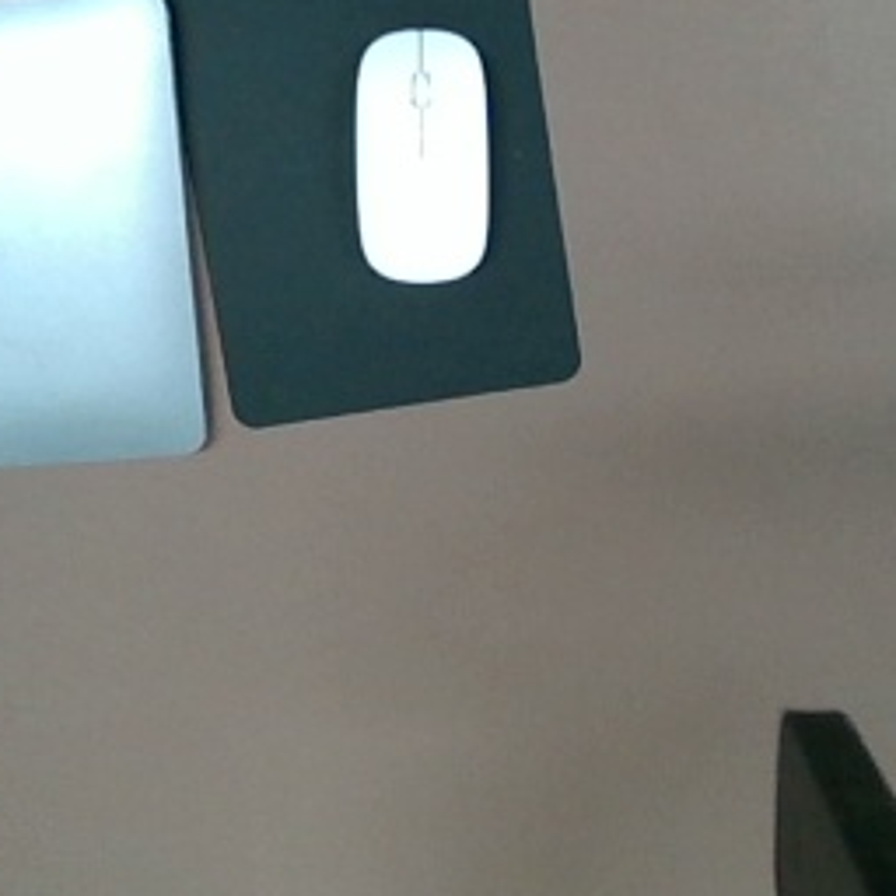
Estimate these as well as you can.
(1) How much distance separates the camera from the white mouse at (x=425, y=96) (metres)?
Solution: Approximately 0.601 m.
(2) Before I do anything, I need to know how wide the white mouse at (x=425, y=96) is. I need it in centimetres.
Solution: Approximately 5.9 cm.
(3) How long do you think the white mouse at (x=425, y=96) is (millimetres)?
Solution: Approximately 113 mm.
